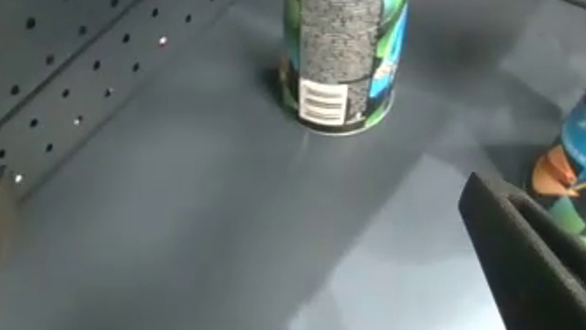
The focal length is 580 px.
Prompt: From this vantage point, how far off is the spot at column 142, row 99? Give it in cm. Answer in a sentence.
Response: Seen from the camera, the spot at column 142, row 99 lies at a depth of 35.7cm.

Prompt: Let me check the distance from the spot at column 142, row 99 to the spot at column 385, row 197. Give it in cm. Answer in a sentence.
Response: Between the spot at column 142, row 99 and the spot at column 385, row 197, the distance is 15.7cm.

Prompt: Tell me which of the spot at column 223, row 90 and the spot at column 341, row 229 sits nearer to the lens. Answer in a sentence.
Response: Of the two, the spot at column 223, row 90 and the spot at column 341, row 229, the one nearest the camera is the spot at column 341, row 229.

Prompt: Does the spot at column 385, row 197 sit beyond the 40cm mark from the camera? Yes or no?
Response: no

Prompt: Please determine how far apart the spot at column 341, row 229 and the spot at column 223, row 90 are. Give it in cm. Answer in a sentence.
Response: The spot at column 341, row 229 and the spot at column 223, row 90 are 11.7cm apart.

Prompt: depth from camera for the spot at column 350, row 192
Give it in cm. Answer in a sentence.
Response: From the viewpoint of this photo, the spot at column 350, row 192 is 32.1cm away.

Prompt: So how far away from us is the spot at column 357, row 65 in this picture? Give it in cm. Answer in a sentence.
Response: Looking through the camera, the spot at column 357, row 65 is about 29.9cm away.

